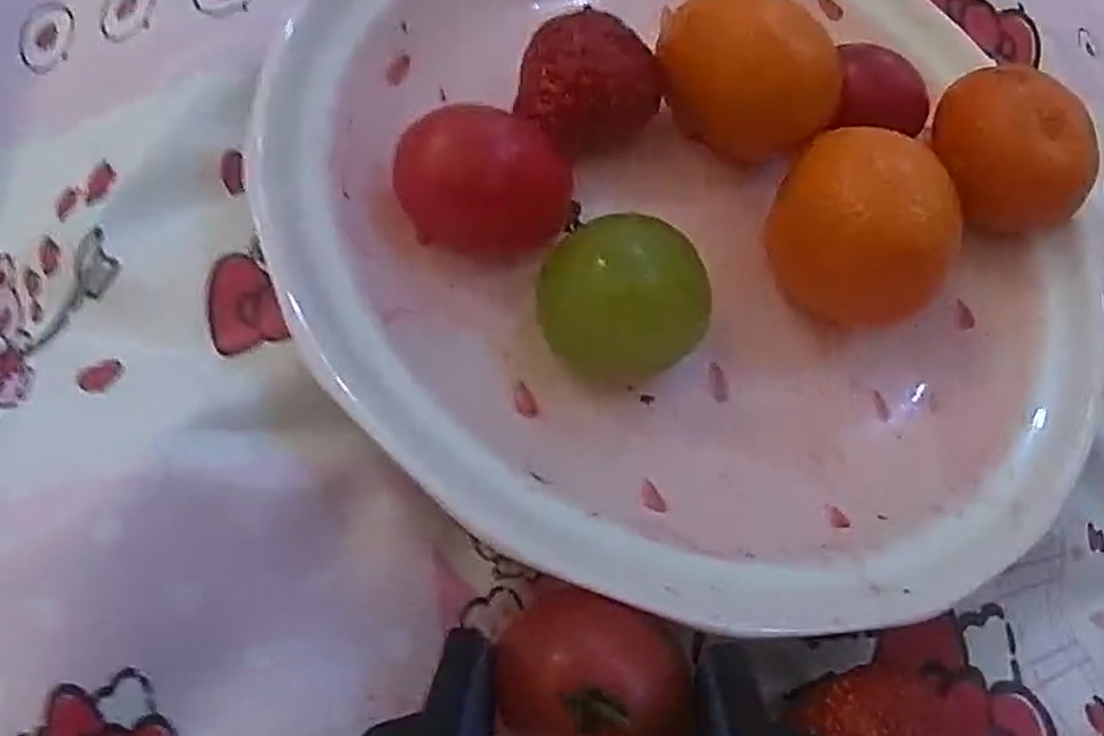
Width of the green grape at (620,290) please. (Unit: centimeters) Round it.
3 cm wide.

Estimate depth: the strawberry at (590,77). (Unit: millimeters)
Around 156 mm.

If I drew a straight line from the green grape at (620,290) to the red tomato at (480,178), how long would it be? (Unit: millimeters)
Roughly 34 mm.

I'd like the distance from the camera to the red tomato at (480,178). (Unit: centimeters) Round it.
I'd say 14 cm.

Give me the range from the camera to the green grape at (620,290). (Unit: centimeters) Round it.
About 14 cm.

